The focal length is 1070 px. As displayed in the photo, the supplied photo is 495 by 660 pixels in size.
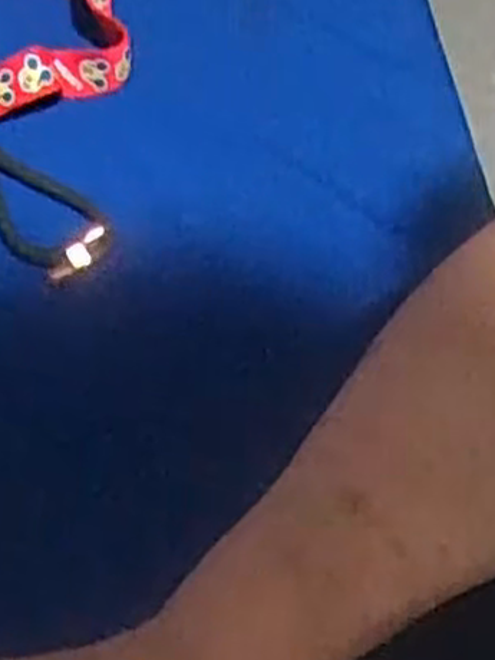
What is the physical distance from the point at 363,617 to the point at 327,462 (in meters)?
0.044

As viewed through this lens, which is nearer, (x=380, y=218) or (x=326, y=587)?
(x=326, y=587)

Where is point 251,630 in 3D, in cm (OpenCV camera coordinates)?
(0.1, 7.4, 26.6)

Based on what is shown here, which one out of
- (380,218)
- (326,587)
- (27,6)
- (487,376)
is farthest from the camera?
(27,6)

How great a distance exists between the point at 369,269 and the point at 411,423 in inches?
5.68

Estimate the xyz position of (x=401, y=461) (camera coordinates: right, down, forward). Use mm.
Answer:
(43, 37, 308)

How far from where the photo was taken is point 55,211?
43.5 centimetres

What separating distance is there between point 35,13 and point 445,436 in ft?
1.109

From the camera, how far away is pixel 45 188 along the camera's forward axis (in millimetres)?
439

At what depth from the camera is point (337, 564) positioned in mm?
283

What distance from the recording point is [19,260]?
0.419 metres

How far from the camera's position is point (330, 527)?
0.944 feet

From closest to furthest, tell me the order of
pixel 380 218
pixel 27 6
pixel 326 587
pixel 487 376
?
pixel 326 587 → pixel 487 376 → pixel 380 218 → pixel 27 6

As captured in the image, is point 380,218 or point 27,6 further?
point 27,6

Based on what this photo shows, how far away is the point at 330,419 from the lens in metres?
0.322

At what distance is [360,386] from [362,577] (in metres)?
0.064

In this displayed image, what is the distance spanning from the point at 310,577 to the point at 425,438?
0.191 ft

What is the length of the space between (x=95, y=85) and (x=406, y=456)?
253 millimetres

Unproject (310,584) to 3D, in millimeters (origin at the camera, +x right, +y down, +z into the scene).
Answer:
(16, 65, 278)

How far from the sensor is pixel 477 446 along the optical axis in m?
0.312

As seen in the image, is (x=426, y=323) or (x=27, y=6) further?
(x=27, y=6)

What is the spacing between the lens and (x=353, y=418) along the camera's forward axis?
12.60 inches

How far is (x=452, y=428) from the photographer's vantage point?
314 mm
